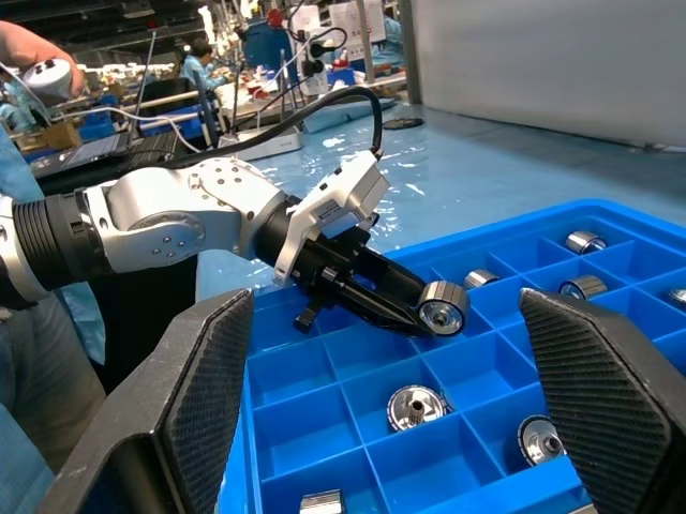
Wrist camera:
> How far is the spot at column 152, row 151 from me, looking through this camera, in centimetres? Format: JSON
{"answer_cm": 91.0}
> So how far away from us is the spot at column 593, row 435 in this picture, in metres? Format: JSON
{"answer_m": 0.075}
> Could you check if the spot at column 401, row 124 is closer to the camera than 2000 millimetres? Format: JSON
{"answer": true}
